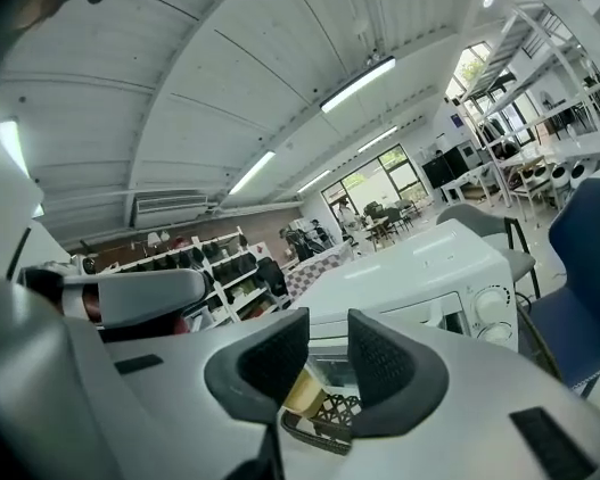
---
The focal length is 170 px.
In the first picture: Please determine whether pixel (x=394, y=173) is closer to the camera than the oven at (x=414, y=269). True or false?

False.

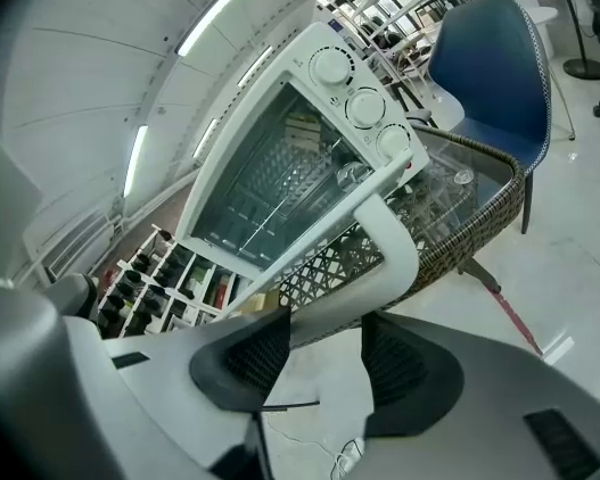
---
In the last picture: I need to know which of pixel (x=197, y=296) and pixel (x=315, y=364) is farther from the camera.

Pixel (x=197, y=296).

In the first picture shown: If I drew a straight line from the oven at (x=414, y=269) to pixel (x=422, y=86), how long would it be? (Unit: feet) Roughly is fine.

Approximately 15 feet.

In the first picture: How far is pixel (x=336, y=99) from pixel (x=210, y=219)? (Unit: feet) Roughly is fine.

Approximately 12 feet.

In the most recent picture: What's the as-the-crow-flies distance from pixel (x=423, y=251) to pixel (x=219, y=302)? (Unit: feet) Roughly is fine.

Approximately 11 feet.

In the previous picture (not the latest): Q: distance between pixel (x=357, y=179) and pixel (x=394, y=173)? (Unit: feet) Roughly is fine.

Approximately 3 feet.

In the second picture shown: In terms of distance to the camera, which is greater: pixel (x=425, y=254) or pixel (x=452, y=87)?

Pixel (x=452, y=87).

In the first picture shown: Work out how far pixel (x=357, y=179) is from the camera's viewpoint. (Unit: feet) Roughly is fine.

Approximately 15 feet.

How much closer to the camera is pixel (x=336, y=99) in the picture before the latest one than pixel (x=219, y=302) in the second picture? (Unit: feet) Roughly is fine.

4 feet.

